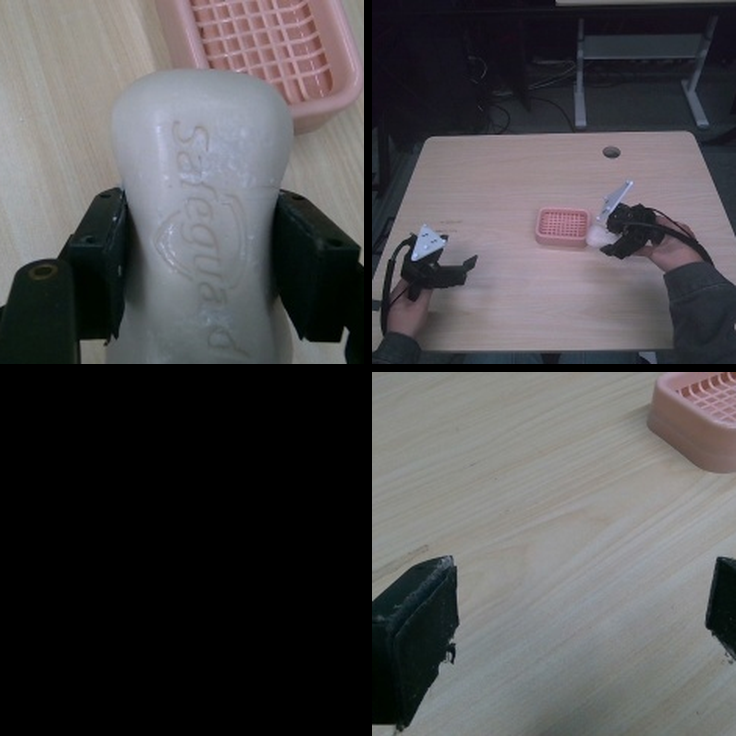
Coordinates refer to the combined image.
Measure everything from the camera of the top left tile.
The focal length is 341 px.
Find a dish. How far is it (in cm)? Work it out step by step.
Position in the image: (269, 47)
Edge pixels: (172, 67), (361, 67)
Apparent size = 361 − 172 = 189 px
Physical size ≈ 9.4 cm
Distance from the camera = focal length × physical size ÷ apparent size = 341 × 9.4 ÷ 189 = 17.0 cm
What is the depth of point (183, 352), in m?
0.069
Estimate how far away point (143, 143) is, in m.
0.072
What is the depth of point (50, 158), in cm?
18.0
